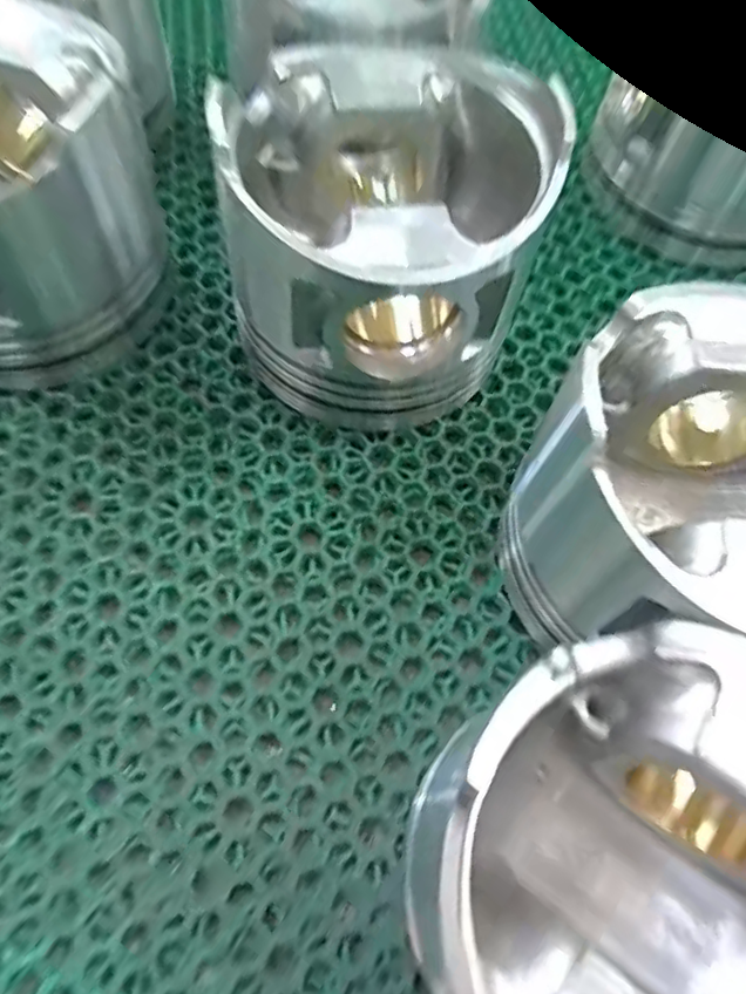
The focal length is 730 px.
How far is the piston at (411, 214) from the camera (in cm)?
26.9
